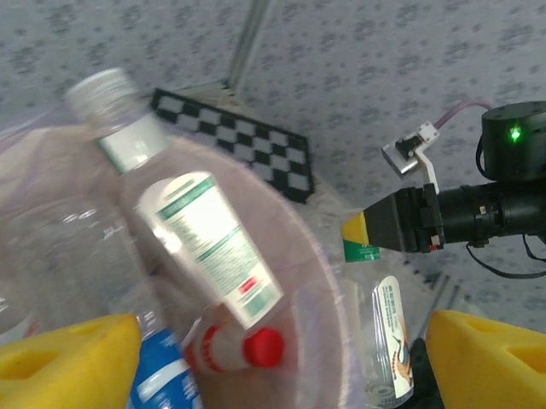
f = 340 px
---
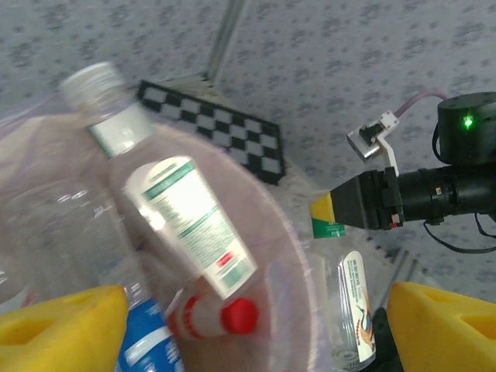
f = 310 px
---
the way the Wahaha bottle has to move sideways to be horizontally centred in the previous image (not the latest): right.
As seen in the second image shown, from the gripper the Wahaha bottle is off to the left.
